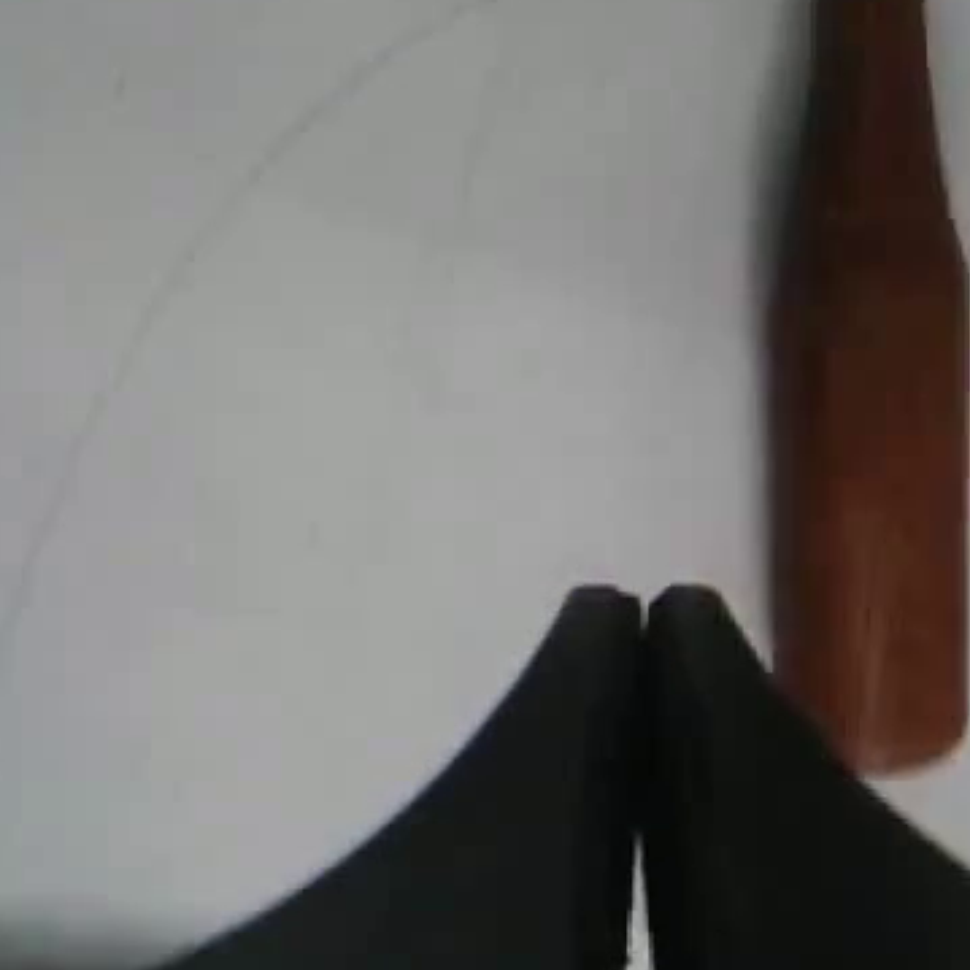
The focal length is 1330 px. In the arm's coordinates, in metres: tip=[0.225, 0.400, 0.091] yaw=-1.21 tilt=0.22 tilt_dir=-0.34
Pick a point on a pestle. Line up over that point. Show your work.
Pestle: at (871, 274)
Where the gripper would land: (539, 479)
Offset right in the image ≈ 0.045 m
Offset up in the image ≈ 0.037 m
Image right, in the arm's axes = (cos(yaw), sin(yaw)) = (cos(-1.21), sin(-1.21)) = (0.353, -0.936)
Image up, in the arm's axes = (-sin(yaw), cos(yaw)) = (0.936, 0.353)
Move = offset right × image right + offset up × image up = 0.045 × (0.353, -0.936) + 0.037 × (0.936, 0.353) = (0.051, -0.029) m
New position = tip + move = (0.225, 0.400) + (0.051, -0.029) = (0.276, 0.371) m
Distance to move = √(0.051² + (-0.029)²) = 0.059 m
Lined up to begin with (within 0.02 m)? 0.059 ≥ 0.02, so no
